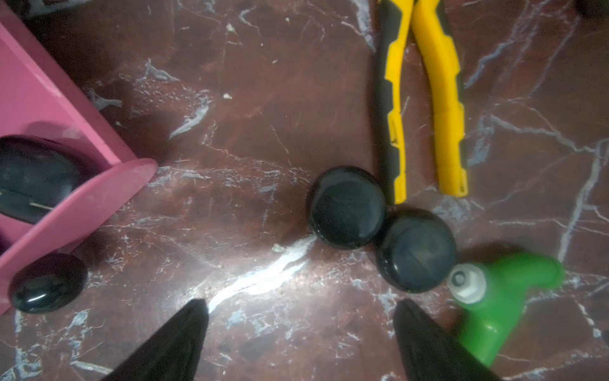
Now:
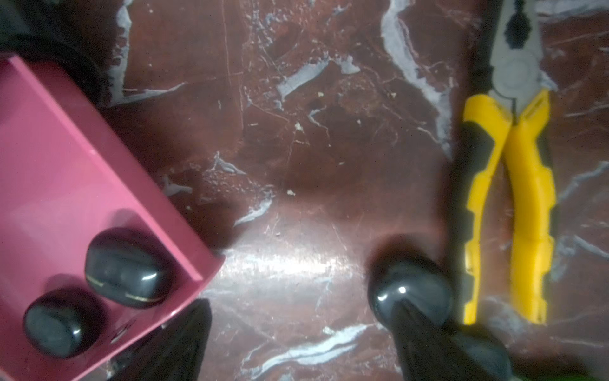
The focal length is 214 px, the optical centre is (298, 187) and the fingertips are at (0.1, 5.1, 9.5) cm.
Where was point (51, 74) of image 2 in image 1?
out of view
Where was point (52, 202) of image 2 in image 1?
out of view
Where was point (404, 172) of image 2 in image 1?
[334, 66]
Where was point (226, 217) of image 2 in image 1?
[160, 129]
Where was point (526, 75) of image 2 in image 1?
out of view
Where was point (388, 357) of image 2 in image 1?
[342, 269]
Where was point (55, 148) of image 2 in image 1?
out of view
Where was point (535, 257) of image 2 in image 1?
[450, 126]
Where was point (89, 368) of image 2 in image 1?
out of view
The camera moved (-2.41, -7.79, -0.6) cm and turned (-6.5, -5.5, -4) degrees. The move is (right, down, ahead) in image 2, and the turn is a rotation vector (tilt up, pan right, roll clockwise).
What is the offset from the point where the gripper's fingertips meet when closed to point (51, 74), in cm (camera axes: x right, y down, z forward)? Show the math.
Match in image 1: out of view, so can't triangulate
Depth by eye ≈ 10.9 cm
Right of the camera ≈ -12.6 cm
Down from the camera ≈ -5.4 cm
From the fingertips = (right, down, depth) − fingertips = (-12.6, -5.4, 10.9) − (0.1, 5.1, 9.5) = (-12.7, -10.5, 1.4) cm
Between the fingers? no
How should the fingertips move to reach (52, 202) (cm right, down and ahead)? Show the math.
Match in image 1: out of view, so can't triangulate
Depth by eye ≈ 15.2 cm
Right of the camera = (x − centre x) × depth / focal length = (52 − 298) × 15.2 / 214 = -17.5 cm
Down from the camera = (y − centre y) × depth / focal length = (202 − 187) × 15.2 / 214 = 1.1 cm
From the fingertips = (right, down, depth) − fingertips = (-17.5, 1.1, 15.2) − (0.1, 5.1, 9.5) = (-17.6, -4.0, 5.7) cm
Between the fingers? no
